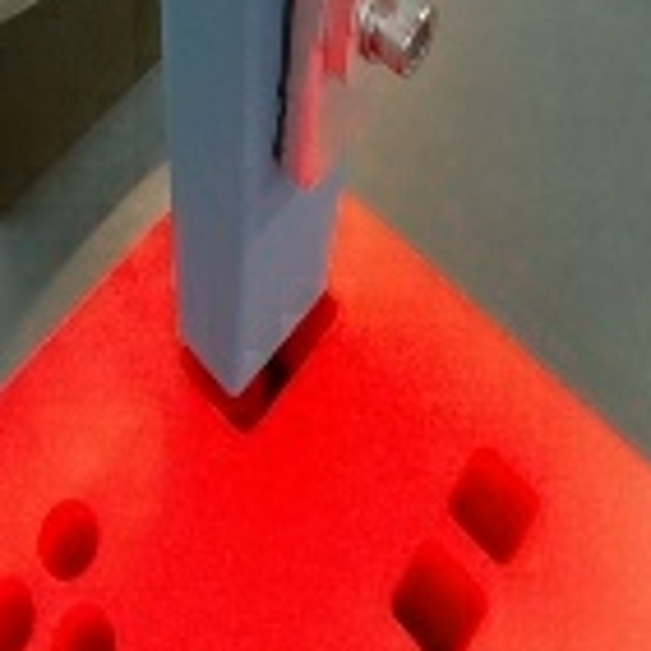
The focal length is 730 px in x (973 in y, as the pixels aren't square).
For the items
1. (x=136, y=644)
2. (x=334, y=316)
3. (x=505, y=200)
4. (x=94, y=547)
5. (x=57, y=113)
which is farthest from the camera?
(x=505, y=200)

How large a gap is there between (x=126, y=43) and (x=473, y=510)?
190 mm

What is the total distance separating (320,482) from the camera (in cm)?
18.7

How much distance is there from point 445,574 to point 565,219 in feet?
0.476

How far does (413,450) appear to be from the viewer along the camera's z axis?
0.194 m

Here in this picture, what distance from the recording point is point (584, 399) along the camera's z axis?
0.263m

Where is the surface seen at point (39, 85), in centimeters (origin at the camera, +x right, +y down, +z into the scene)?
(-10.6, -6.7, 25.3)

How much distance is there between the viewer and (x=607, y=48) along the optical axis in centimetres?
33.5

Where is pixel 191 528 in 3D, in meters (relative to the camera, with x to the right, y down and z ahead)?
(-0.033, 0.037, 0.179)

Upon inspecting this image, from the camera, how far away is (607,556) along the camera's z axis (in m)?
0.188

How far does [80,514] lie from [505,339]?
0.120m

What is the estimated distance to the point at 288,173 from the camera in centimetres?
14.4

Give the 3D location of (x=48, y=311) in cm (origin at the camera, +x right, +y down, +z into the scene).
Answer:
(-10.1, -0.4, 25.3)

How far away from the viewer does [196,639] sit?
0.169 m

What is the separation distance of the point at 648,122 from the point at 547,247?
7.3 centimetres

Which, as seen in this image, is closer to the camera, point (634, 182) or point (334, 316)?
point (334, 316)

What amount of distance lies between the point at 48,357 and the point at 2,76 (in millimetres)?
92

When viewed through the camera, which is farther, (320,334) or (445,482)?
(320,334)

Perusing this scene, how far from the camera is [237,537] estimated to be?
7.05 inches

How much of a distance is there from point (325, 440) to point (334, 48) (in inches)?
3.71

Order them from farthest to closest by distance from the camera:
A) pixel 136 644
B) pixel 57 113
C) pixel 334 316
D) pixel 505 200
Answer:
pixel 505 200
pixel 57 113
pixel 334 316
pixel 136 644

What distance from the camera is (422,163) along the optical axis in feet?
0.980

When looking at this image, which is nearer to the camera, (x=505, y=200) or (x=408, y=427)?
(x=408, y=427)
